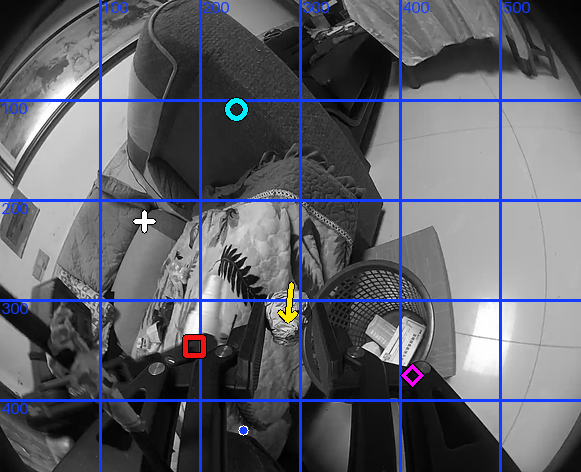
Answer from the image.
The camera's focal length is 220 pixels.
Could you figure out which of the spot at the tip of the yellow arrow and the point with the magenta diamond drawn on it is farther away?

Between the point with the magenta diamond drawn on it and the spot at the tip of the yellow arrow, the one that lies farther from the camera is the spot at the tip of the yellow arrow.

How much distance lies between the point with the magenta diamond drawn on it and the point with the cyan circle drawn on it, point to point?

The real-world distance between the point with the magenta diamond drawn on it and the point with the cyan circle drawn on it is approximately 52.5 centimeters.

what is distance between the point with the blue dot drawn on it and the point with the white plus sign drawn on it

The distance separating the point with the blue dot drawn on it and the point with the white plus sign drawn on it is roughly 99.8 centimeters.

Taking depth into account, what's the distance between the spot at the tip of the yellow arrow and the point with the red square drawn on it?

In the real scene, the spot at the tip of the yellow arrow and the point with the red square drawn on it are separated by 7.8 centimeters, point to point.

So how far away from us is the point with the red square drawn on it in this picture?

The distance from the camera to the point with the red square drawn on it is 13.8 centimeters.

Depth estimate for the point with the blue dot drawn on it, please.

The point with the blue dot drawn on it is at a depth of 32.4 centimeters.

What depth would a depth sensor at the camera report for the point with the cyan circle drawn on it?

The point with the cyan circle drawn on it has a depth from the camera of 41.2 centimeters.

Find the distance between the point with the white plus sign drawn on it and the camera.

The point with the white plus sign drawn on it is at a depth of 93.4 centimeters.

